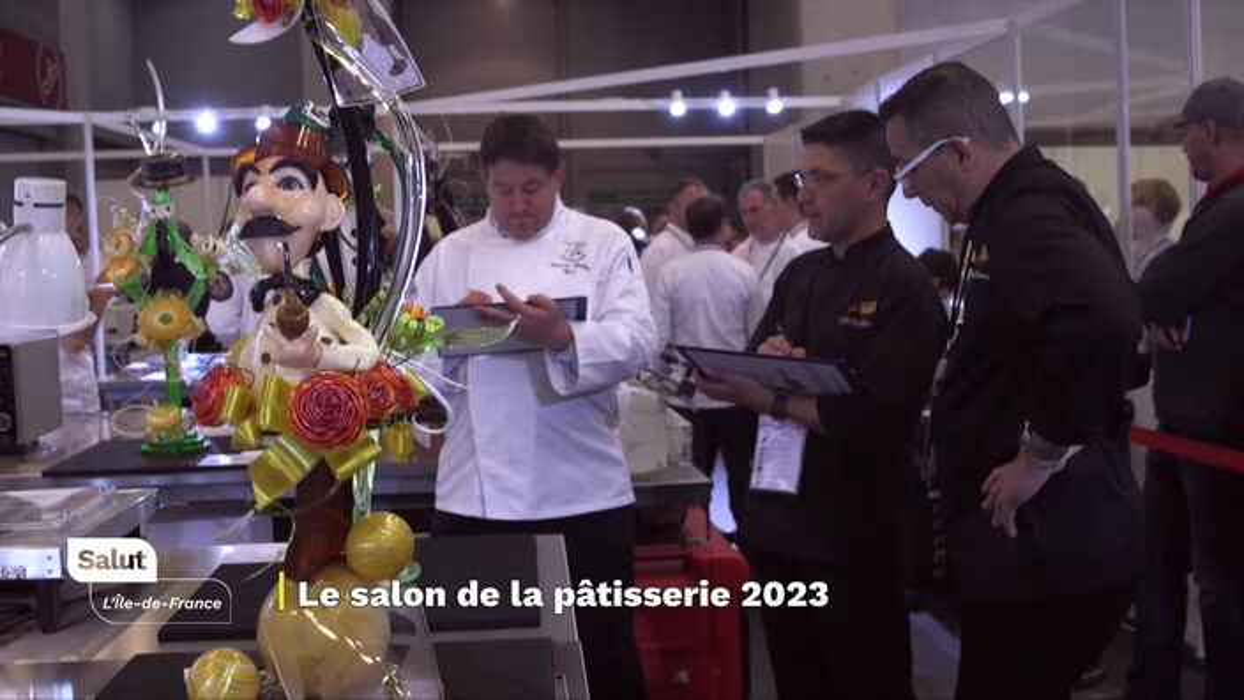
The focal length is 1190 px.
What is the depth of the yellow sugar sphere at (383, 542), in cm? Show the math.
Edges: (379, 511), (379, 582)
Actual span ≈ 6.1 cm
Span in the image = 582 − 511 = 71 px
Depth = focal length × actual span / span in the image = 1190 × 6.1 / 71 = 102.2 cm
